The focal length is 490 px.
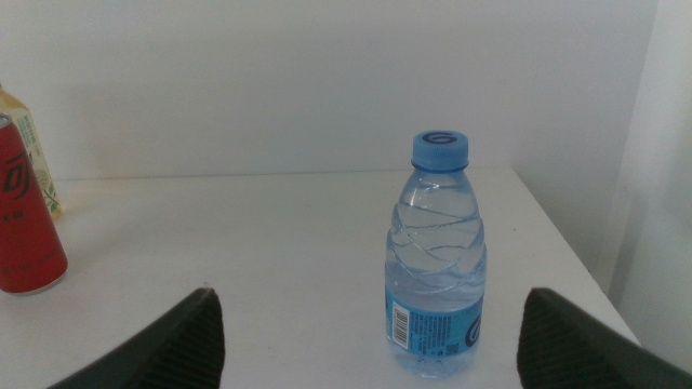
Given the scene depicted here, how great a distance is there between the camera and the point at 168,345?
0.289 feet

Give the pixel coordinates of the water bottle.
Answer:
(435, 259)

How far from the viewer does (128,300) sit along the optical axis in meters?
0.41

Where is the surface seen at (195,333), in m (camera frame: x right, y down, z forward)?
(-0.030, 0.028, 0.099)

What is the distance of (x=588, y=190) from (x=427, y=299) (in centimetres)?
45.6

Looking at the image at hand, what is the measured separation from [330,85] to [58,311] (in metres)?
0.37

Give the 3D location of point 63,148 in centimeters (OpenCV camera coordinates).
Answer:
(-37.1, -6.0, 64.5)

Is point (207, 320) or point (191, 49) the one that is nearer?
point (207, 320)

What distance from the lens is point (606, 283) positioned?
2.242 ft

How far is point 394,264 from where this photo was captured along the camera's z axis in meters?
0.30

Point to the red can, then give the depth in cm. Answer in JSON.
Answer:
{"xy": [22, 233], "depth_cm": 41.3}

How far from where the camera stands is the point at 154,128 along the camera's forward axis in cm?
62.9

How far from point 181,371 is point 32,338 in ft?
1.17

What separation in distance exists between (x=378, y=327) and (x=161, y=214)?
30.6cm

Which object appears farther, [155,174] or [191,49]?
[155,174]

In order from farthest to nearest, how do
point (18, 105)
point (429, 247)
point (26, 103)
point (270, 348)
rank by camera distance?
point (26, 103) → point (18, 105) → point (270, 348) → point (429, 247)

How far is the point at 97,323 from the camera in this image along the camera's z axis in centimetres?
38.9

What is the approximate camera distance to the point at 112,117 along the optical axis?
2.047ft

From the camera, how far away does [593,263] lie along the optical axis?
701 mm
